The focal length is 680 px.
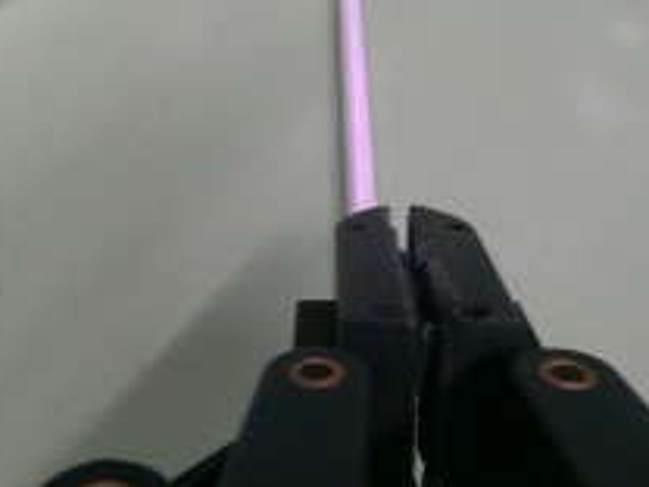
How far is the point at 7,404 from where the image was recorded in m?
0.12

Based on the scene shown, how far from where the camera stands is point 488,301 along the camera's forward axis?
0.252 feet

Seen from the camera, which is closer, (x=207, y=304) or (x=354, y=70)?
(x=207, y=304)

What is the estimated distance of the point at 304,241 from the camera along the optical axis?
0.14 meters

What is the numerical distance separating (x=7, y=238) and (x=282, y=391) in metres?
0.09

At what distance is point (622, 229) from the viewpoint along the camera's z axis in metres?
0.15

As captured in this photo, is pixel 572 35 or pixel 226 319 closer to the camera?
pixel 226 319

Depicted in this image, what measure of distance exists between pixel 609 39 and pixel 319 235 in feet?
0.31

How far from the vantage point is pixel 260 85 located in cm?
15.2

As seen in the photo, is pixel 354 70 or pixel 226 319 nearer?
pixel 226 319

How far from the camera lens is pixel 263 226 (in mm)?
139

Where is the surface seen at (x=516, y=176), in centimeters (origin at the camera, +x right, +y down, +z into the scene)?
(4.3, -1.5, 15.0)

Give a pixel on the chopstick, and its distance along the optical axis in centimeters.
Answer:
(351, 48), 15.9 centimeters

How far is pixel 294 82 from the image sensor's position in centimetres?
15.3

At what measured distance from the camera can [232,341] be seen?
0.13 meters

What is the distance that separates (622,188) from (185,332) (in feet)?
0.33

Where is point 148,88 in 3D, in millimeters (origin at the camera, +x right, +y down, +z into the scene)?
(-39, -34, 149)

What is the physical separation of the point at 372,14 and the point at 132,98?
61 millimetres
